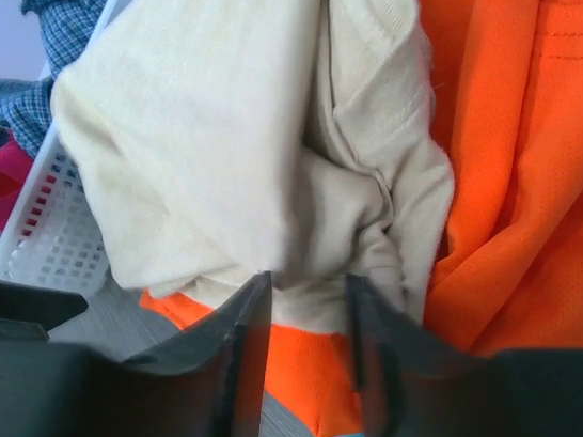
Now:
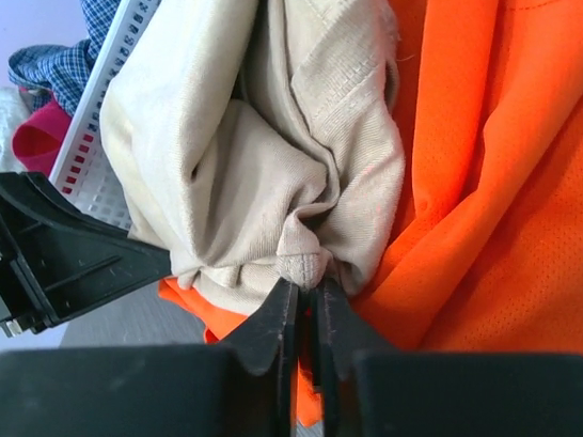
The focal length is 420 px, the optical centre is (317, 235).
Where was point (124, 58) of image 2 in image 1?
hidden
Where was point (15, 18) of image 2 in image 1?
out of view
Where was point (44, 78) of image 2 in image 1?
[2, 117]
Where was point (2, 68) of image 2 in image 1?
out of view
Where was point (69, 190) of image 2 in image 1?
[29, 233]
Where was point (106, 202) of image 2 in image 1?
[69, 243]
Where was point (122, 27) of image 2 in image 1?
hidden
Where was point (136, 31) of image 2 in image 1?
hidden
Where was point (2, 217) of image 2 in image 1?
moved
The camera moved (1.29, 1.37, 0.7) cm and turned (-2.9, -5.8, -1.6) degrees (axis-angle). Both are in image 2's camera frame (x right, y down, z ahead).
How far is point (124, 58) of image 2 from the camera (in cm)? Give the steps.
Same point in image 1: hidden, so can't triangulate
Estimated depth ~ 36.4 cm
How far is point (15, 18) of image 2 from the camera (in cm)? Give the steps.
Same point in image 1: out of view, so can't triangulate
Estimated depth ~ 52.5 cm
